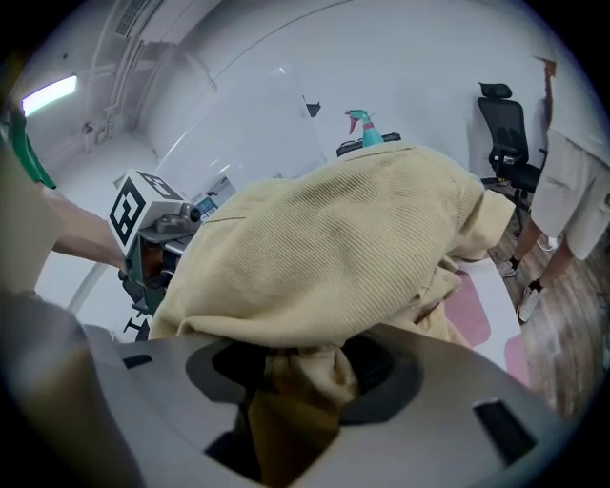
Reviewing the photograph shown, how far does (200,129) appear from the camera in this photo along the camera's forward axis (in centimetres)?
102.6

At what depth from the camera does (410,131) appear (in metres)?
0.947

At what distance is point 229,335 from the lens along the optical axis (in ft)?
0.197
